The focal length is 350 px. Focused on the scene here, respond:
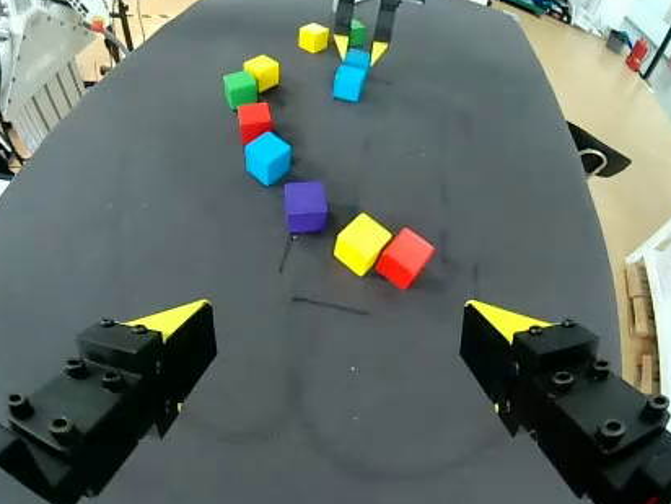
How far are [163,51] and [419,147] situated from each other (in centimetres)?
39.1

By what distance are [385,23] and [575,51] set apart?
3451 millimetres

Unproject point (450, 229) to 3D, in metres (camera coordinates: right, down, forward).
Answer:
(0.104, -0.019, 0.301)

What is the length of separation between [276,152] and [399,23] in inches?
16.05

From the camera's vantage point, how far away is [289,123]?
1.129 ft

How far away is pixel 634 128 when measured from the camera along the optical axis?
71.96 inches

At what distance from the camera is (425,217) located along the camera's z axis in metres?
0.304

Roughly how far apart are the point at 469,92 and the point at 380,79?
13.0 centimetres

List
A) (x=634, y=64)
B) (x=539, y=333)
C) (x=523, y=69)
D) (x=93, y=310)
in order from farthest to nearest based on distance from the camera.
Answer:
(x=634, y=64), (x=523, y=69), (x=93, y=310), (x=539, y=333)

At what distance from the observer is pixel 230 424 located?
0.682 feet

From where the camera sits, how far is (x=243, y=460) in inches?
7.74

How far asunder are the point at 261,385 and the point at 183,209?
0.163 m

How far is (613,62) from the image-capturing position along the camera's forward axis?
243.6cm

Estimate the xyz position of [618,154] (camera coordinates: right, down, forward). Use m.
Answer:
(0.796, -0.231, 0.698)

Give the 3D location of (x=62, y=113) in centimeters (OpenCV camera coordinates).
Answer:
(-60.9, -26.3, 53.5)

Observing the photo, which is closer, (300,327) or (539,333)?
(539,333)

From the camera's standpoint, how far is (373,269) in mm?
275

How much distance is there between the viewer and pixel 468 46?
48.6cm

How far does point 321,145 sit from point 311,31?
0.654 feet

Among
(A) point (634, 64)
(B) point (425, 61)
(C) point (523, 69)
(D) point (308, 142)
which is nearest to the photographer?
(D) point (308, 142)

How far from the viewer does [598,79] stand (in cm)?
211.4

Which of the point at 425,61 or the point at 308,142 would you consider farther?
the point at 425,61

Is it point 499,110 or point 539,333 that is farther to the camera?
point 499,110
